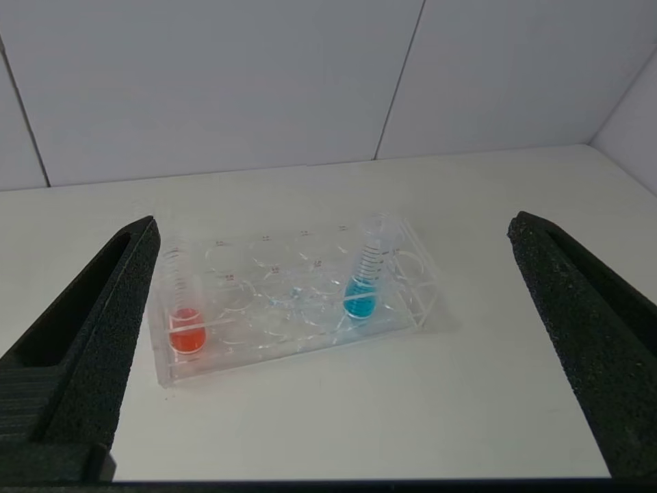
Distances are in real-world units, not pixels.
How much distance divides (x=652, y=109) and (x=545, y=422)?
50.7 cm

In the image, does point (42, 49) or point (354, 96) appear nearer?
point (42, 49)

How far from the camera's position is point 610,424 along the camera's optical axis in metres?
0.082

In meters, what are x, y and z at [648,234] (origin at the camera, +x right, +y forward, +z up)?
(0.430, 0.617, 0.016)

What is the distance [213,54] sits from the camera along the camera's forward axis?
0.423 m

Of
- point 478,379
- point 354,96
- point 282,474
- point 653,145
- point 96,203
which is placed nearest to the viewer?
point 282,474

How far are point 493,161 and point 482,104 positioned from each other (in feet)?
0.332

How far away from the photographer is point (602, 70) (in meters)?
0.635

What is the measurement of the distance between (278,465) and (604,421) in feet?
0.954

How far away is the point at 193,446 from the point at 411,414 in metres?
0.178

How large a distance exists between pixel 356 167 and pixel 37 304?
40.1cm

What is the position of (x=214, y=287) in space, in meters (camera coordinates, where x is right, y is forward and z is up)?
(-0.110, 0.419, -0.040)

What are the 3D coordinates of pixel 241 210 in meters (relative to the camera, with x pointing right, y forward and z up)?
(-0.099, 0.500, 0.041)

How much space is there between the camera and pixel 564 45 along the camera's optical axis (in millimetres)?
574

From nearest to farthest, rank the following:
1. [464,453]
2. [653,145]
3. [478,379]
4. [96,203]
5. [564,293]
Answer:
[564,293], [464,453], [478,379], [96,203], [653,145]

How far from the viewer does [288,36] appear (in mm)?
437

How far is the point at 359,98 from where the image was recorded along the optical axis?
1.717 feet

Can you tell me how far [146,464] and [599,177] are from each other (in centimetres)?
71.6

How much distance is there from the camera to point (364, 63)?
49.1 centimetres

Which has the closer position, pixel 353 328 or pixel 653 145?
pixel 353 328

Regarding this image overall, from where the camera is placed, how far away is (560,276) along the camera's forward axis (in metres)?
0.097

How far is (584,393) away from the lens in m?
0.090
